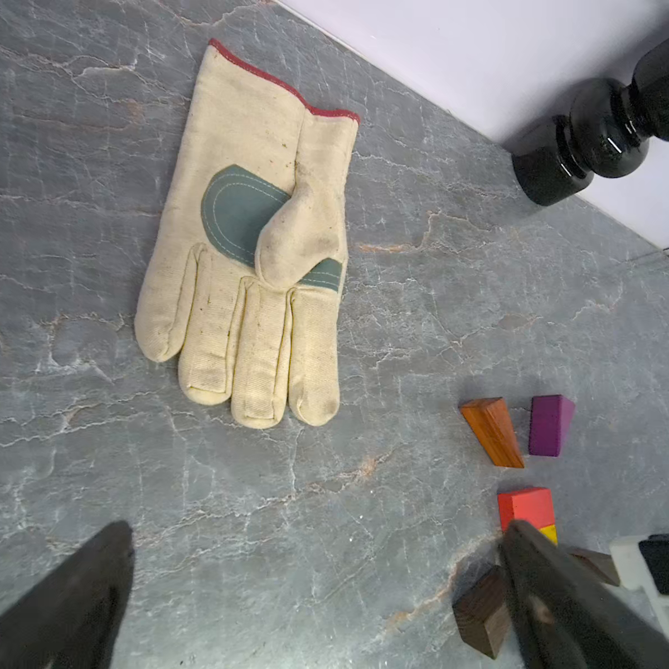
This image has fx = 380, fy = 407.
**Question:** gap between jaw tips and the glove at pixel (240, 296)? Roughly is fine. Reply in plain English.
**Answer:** About 174 mm.

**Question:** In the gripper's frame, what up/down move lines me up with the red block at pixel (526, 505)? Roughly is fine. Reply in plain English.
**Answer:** Shift 197 mm down.

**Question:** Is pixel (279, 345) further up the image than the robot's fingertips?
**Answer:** Yes.

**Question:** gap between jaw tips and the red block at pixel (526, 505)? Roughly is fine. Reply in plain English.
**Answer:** About 326 mm.

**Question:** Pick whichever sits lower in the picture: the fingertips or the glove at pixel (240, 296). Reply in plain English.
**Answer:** In the picture, the fingertips appear lower than the glove at pixel (240, 296).

